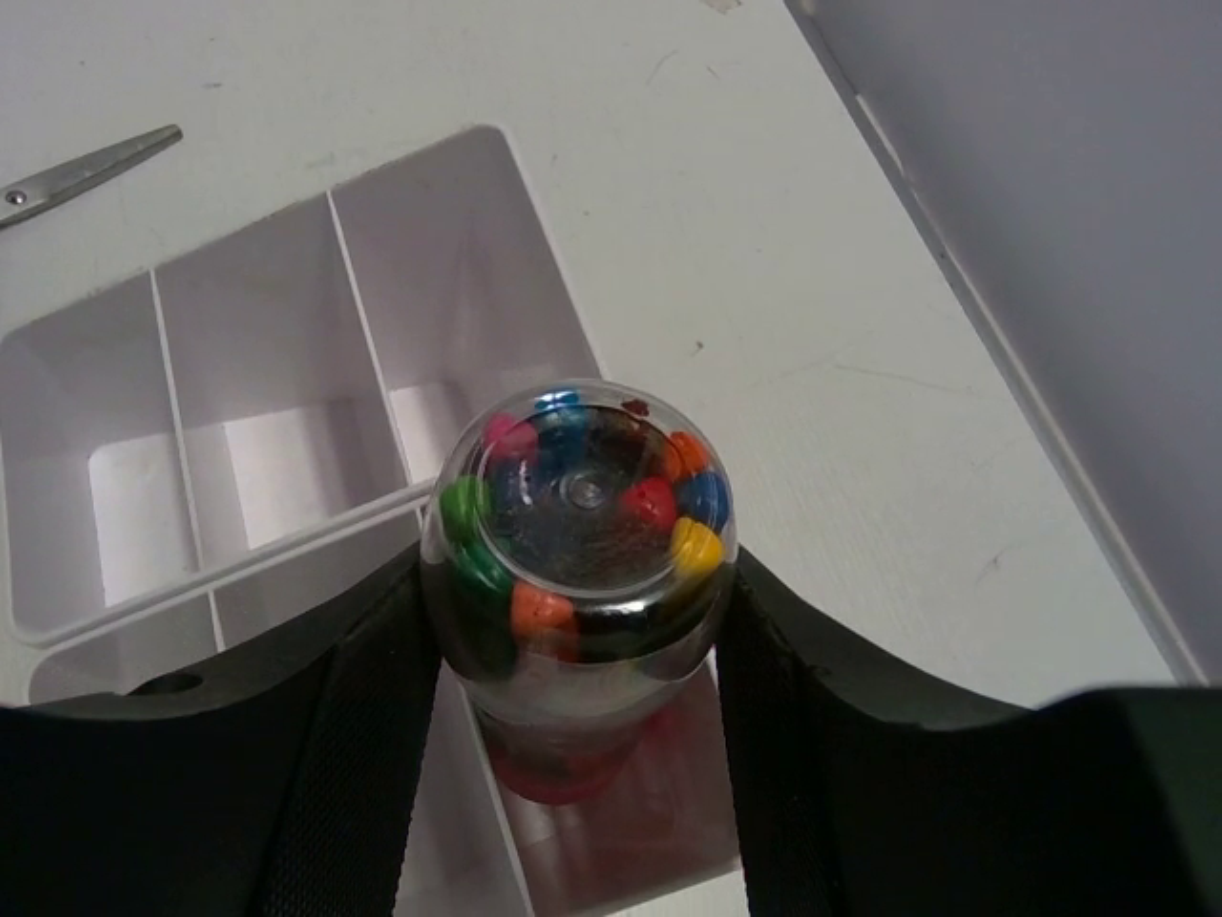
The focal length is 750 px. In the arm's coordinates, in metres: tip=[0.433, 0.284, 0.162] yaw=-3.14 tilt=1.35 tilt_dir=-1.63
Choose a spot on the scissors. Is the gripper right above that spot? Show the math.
Scissors: at (41, 191)
Spot straight below the gripper: (580, 553)
Offset right in the picture ~ -0.201 m
Offset up in the picture ~ 0.181 m
Picture right, in the arm's axes = (cos(yaw), sin(yaw)) = (cos(-3.14), sin(-3.14)) = (-1.000, -0.002)
Picture up, in the arm's axes = (-sin(yaw), cos(yaw)) = (0.002, -1.000)
Move = offset right * picture right + offset up * picture up = -0.201 * (-1.000, -0.002) + 0.181 * (0.002, -1.000) = (0.201, -0.181) m
Target = tip + move = (0.433, 0.284) + (0.201, -0.181) = (0.634, 0.103) m
Length of the move = sqrt(0.201**2 + (-0.181)**2) = 0.270 m
Lined up (within 0.02 m)? 0.270 >= 0.02, so no
